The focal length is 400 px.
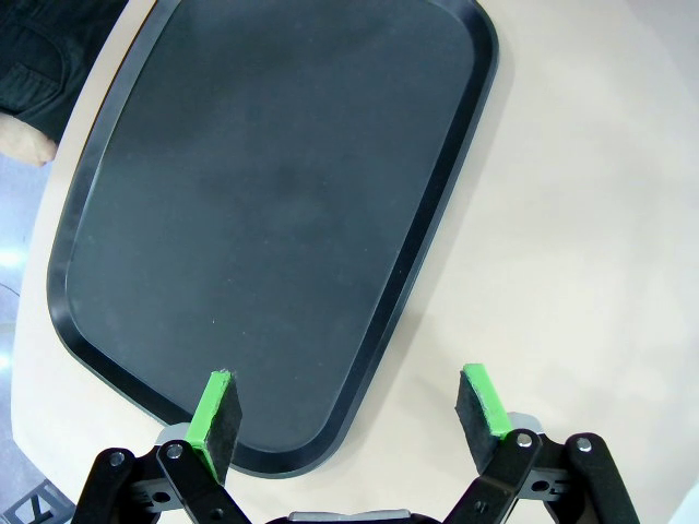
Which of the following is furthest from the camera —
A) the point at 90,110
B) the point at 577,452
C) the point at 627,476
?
the point at 90,110

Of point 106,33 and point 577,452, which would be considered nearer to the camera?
point 577,452

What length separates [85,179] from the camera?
26.0cm

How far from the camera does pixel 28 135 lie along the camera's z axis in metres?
0.331

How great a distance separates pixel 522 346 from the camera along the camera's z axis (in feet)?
0.696

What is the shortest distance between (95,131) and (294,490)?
0.305 metres

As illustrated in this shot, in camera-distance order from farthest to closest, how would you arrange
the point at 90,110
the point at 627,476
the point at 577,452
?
the point at 90,110 → the point at 627,476 → the point at 577,452

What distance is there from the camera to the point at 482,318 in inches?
8.54

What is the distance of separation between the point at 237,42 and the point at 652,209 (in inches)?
11.85

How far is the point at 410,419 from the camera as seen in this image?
224mm

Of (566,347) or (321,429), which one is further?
(321,429)

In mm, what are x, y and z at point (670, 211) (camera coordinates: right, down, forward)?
(208, -37, 193)

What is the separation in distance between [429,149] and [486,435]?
6.52 inches

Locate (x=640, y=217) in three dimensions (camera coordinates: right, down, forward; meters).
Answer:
(0.182, -0.032, 0.198)

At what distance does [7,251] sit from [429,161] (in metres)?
2.048

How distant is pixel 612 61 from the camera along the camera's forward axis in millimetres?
199

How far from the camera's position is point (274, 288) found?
0.235m

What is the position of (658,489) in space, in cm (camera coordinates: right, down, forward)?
(22.6, 16.1, 19.0)

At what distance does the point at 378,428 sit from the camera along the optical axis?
22.7 centimetres

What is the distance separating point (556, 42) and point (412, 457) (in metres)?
0.285

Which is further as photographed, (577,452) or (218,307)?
(218,307)

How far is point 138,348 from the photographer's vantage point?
0.254m

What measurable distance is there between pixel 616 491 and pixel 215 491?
3.78 inches
